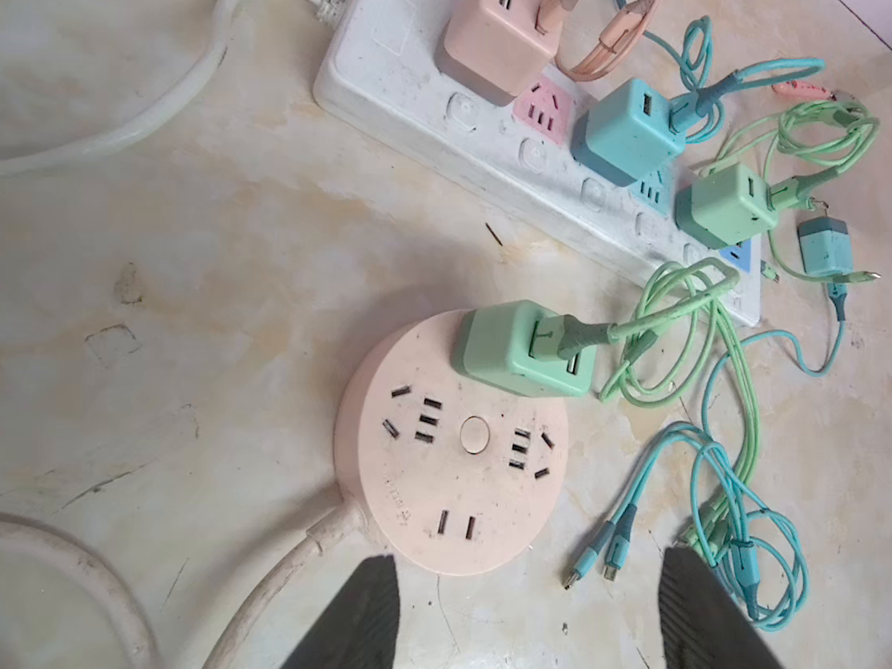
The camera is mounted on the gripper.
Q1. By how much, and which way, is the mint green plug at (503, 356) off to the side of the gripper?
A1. 7 mm to the left

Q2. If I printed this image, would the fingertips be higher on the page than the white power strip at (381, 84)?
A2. no

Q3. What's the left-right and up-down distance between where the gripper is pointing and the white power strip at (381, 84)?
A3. 61 mm to the left; 55 mm up

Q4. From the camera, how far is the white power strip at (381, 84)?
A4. ~231 mm

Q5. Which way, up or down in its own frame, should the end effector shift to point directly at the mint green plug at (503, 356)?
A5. down

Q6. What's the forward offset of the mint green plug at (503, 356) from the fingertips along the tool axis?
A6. ~99 mm

